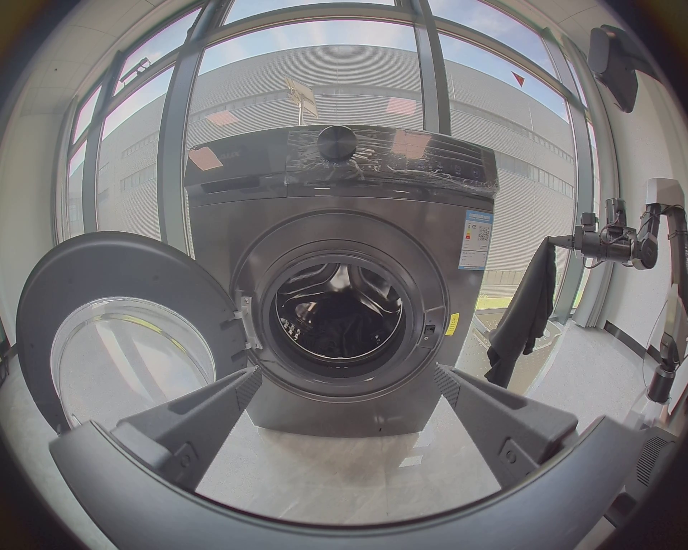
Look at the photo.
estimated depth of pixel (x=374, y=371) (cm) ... 40.1
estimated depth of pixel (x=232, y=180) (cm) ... 26.6
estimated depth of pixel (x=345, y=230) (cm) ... 30.8
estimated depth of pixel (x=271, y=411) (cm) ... 46.2
